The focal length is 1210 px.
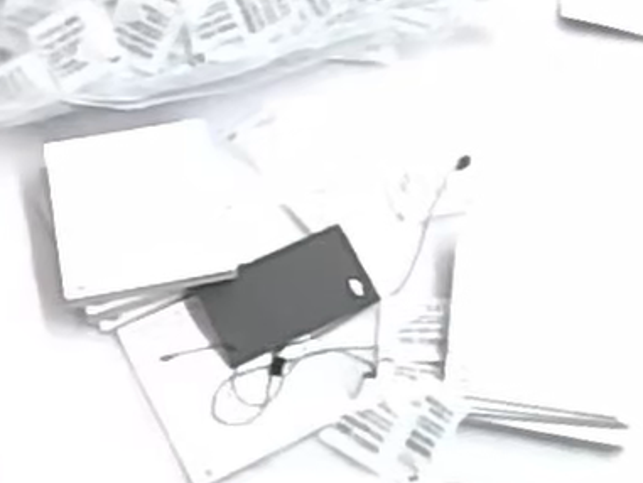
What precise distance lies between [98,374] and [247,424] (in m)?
0.085

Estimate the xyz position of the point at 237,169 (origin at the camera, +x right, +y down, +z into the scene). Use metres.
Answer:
(-0.050, -0.042, 0.711)

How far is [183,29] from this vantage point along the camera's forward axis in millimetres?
690

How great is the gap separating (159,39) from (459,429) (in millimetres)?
277

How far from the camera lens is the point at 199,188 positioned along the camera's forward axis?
2.267ft

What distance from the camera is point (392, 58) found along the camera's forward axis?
2.398ft

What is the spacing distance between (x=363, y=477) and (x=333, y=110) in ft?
0.748

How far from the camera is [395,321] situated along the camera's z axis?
0.653 m

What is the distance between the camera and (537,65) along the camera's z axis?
0.759 meters

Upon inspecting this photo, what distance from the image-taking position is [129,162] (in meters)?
0.684

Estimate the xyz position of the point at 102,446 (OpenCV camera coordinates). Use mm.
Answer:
(-112, 104, 617)

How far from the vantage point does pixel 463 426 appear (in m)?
0.617

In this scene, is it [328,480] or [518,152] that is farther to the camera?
[518,152]

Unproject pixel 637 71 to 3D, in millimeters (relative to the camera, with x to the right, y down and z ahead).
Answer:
(203, -109, 778)

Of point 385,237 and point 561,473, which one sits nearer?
point 561,473

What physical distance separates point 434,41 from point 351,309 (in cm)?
18.7

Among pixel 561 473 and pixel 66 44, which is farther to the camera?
pixel 66 44

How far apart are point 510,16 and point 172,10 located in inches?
8.47

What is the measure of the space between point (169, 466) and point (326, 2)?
0.285 m

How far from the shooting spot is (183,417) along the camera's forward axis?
2.039 ft

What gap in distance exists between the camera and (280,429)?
0.621 m
